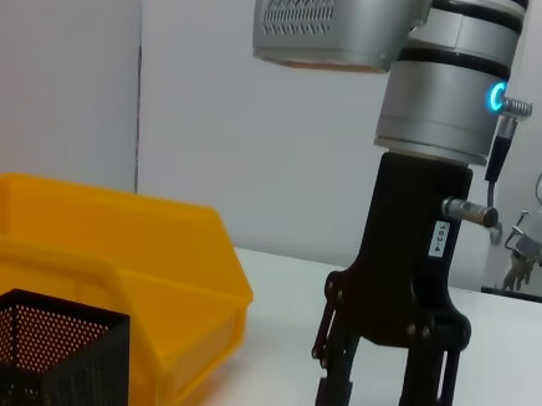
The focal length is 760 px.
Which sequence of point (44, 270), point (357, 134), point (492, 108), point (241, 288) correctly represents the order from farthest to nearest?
point (357, 134), point (241, 288), point (44, 270), point (492, 108)

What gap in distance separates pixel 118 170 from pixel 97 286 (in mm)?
435

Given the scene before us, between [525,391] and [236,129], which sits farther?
[236,129]

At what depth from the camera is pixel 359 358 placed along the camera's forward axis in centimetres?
59.5

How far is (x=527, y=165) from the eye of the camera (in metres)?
2.232

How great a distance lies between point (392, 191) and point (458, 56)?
6.8cm

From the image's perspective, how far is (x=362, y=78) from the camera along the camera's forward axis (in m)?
0.783

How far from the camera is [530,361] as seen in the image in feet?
2.017

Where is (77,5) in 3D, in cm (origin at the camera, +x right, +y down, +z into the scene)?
(-18.3, -18.7, 72.4)

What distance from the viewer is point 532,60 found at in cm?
216.2

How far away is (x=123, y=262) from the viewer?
56.5 cm

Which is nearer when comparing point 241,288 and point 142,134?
point 241,288

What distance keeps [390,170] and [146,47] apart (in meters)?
0.542

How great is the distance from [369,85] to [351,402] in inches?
14.58

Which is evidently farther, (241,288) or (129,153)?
(129,153)

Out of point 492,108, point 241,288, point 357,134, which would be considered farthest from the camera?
point 357,134

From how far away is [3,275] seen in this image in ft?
1.475

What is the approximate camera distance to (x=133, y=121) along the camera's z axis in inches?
33.76

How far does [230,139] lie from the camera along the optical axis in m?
0.838

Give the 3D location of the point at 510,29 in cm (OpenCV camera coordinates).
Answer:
(10.2, -7.4, 33.4)

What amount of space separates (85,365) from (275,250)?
20.59 inches

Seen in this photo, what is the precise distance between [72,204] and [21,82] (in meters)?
0.156

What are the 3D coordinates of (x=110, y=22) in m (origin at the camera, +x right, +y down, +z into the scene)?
(-0.165, -0.184, 0.780)
